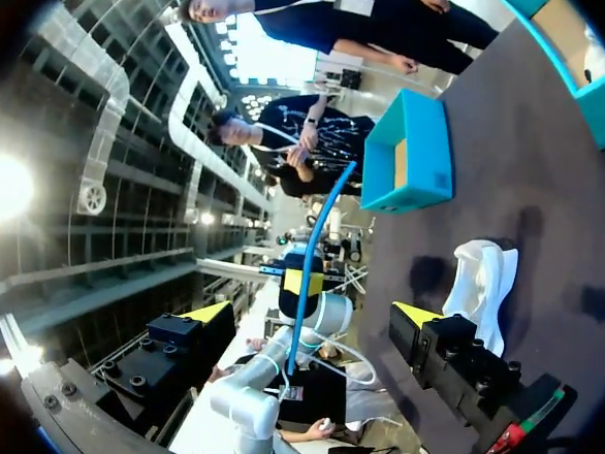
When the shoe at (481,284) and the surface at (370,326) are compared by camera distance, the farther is the surface at (370,326).
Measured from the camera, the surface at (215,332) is 0.083 m away.
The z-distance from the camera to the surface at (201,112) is 5.019 m.
